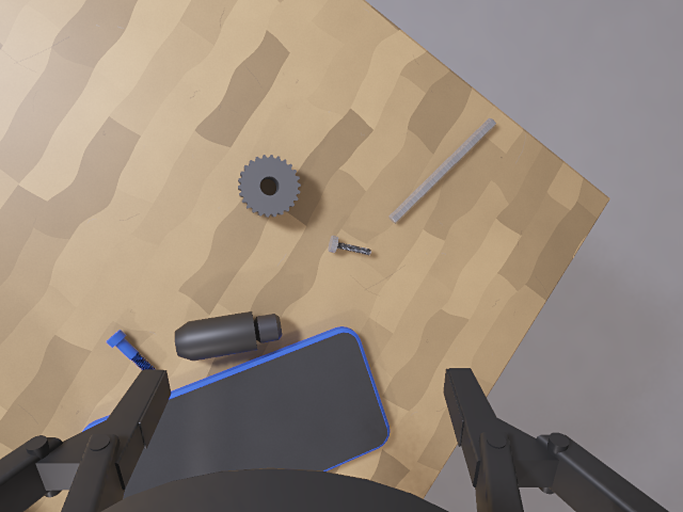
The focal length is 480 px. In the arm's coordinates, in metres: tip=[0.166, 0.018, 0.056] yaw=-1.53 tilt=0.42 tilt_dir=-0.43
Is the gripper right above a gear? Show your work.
Gear: at (275, 173)
Where the gripper would land: (276, 304)
Gap right in the picture: about 0.000 m
Gap up in the picture: about 0.072 m
Picture right, in the arm's axes = (cos(yaw), sin(yaw)) = (cos(-1.53), sin(-1.53)) = (0.041, -0.999)
Picture up, in the arm's axes = (-sin(yaw), cos(yaw)) = (0.999, 0.041)
Move = gap right * picture right + gap up * picture up = 0.000 * (0.041, -0.999) + 0.072 * (0.999, 0.041) = (0.072, 0.003) m
Target = tip + move = (0.166, 0.018) + (0.072, 0.003) = (0.238, 0.021) m
Distance to move = sqrt(0.072^2 + 0.003^2) = 0.072 m
Lined up (within 0.02 m)? 0.072 >= 0.02, so no
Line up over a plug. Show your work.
Plug: at (225, 335)
Where the gripper would land: (276, 304)
Gap right in the picture: about -0.026 m
Gap up in the picture: about -0.011 m
Picture right, in the arm's axes = (cos(yaw), sin(yaw)) = (cos(-1.53), sin(-1.53)) = (0.041, -0.999)
Picture up, in the arm's axes = (-sin(yaw), cos(yaw)) = (0.999, 0.041)
Move = gap right * picture right + gap up * picture up = -0.026 * (0.041, -0.999) + (-0.011) * (0.999, 0.041) = (-0.012, 0.026) m
Target = tip + move = (0.166, 0.018) + (-0.012, 0.026) = (0.154, 0.044) m
Distance to move = sqrt((-0.012)^2 + 0.026^2) = 0.029 m
Lined up already (within 0.02 m)? 0.029 >= 0.02, so no
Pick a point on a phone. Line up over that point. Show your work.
Phone: at (269, 415)
Where the gripper would land: (276, 304)
Gap right in the picture: about -0.004 m
Gap up in the picture: about -0.060 m
Picture right, in the arm's axes = (cos(yaw), sin(yaw)) = (cos(-1.53), sin(-1.53)) = (0.041, -0.999)
Picture up, in the arm's axes = (-sin(yaw), cos(yaw)) = (0.999, 0.041)
Move = gap right * picture right + gap up * picture up = -0.004 * (0.041, -0.999) + (-0.060) * (0.999, 0.041) = (-0.060, 0.002) m
Target = tip + move = (0.166, 0.018) + (-0.060, 0.002) = (0.106, 0.020) m
Distance to move = sqrt((-0.060)^2 + 0.002^2) = 0.060 m
Lined up already (within 0.02 m)? 0.060 >= 0.02, so no
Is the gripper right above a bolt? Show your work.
Bolt: at (350, 248)
Where the gripper would land: (276, 304)
Gap right in the picture: about 0.041 m
Gap up in the picture: about 0.032 m
Picture right, in the arm's axes = (cos(yaw), sin(yaw)) = (cos(-1.53), sin(-1.53)) = (0.041, -0.999)
Picture up, in the arm's axes = (-sin(yaw), cos(yaw)) = (0.999, 0.041)
Move = gap right * picture right + gap up * picture up = 0.041 * (0.041, -0.999) + 0.032 * (0.999, 0.041) = (0.034, -0.040) m
Target = tip + move = (0.166, 0.018) + (0.034, -0.040) = (0.200, -0.022) m
Distance to move = sqrt(0.034^2 + (-0.040)^2) = 0.052 m
Lined up (within 0.02 m)? 0.052 >= 0.02, so no
